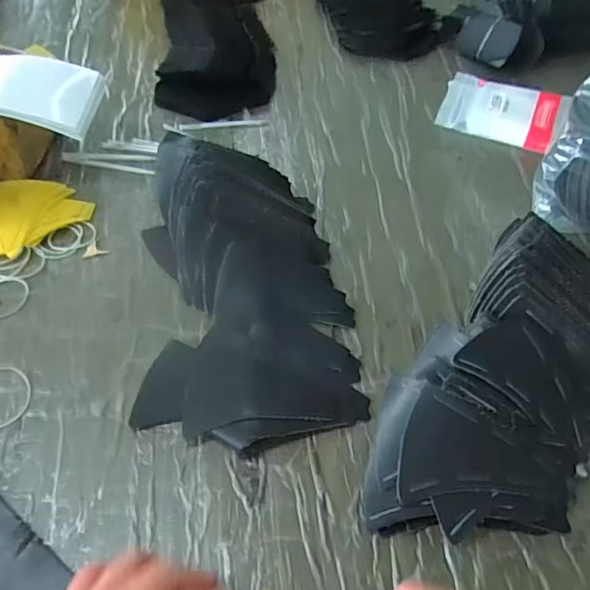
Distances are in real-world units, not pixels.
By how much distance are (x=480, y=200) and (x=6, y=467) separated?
20.81 inches

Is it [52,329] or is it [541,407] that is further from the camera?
[52,329]

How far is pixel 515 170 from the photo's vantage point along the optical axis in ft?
2.02

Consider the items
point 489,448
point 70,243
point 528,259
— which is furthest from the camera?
point 70,243

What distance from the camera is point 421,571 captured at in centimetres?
36.2

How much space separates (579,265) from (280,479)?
33.0cm

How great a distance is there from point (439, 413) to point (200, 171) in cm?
31.5

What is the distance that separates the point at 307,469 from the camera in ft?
1.33

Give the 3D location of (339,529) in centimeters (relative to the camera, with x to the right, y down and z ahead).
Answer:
(3.2, 17.1, 37.8)

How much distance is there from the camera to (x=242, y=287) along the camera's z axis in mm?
486

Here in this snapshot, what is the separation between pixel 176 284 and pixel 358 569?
0.29 m

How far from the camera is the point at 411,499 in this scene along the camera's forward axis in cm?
36.6

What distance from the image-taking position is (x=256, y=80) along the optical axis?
2.236 ft

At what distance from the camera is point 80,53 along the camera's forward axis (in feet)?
2.35

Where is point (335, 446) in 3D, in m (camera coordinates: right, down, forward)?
(0.032, 0.121, 0.415)

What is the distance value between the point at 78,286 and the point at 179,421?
0.577 feet

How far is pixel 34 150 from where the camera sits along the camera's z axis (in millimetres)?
562

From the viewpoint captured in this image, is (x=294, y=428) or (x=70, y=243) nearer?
(x=294, y=428)

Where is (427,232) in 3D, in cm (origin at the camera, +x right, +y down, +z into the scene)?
(14.3, -6.8, 56.0)

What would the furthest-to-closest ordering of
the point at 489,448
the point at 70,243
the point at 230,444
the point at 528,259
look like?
the point at 70,243, the point at 528,259, the point at 230,444, the point at 489,448

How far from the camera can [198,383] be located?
43.9cm

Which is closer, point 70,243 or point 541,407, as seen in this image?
point 541,407

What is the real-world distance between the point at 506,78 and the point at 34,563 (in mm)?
771
